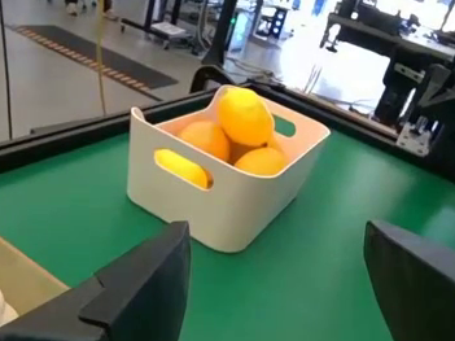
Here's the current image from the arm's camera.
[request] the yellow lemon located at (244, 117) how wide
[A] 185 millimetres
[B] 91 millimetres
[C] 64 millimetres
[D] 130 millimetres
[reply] [C] 64 millimetres
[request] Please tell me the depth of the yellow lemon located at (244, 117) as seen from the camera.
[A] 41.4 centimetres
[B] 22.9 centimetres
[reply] [A] 41.4 centimetres
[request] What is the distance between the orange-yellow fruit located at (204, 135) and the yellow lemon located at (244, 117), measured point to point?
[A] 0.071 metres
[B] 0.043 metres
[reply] [B] 0.043 metres
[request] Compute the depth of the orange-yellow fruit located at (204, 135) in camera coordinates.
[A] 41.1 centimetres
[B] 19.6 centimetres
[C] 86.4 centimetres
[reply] [A] 41.1 centimetres
